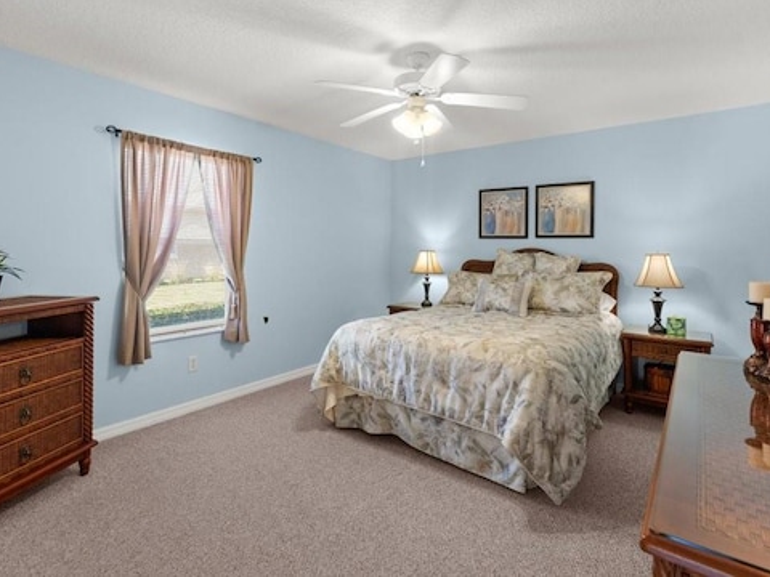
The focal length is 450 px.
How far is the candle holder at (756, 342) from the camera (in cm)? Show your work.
Endpoints: (757, 303), (754, 374)
Real span ≈ 29.2 cm
Span in the image = √((757 − 754)² + (374 − 303)²) = 71 px
Depth = focal length × real span / span in the image = 450 × 29.2 / 71 = 185.1 cm
